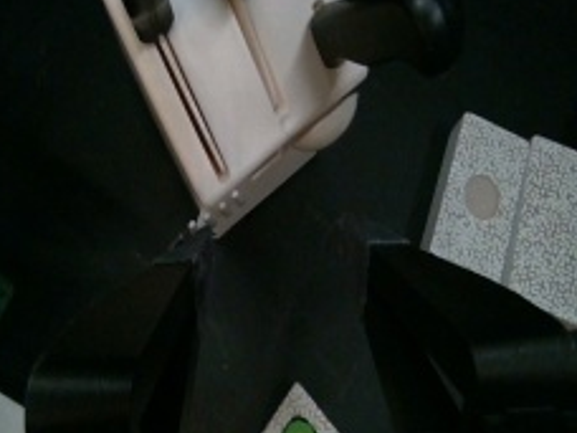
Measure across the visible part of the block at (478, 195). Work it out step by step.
Real span ~ 3.9 cm
Edge pixels: (439, 186), (515, 205)
Apparent span = sqrt((515 - 439)**2 + (205 - 186)**2) = 78 px
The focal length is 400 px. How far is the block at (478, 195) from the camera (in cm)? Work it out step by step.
Depth = focal length * real span / apparent span = 400 * 3.9 / 78 = 20.0 cm
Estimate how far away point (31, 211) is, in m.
0.249
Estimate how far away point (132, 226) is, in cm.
24.2
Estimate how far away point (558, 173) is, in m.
0.211
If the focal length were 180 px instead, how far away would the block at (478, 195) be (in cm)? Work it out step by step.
Depth = focal length * real span / apparent span = 180 * 3.9 / 78 = 9.0 cm
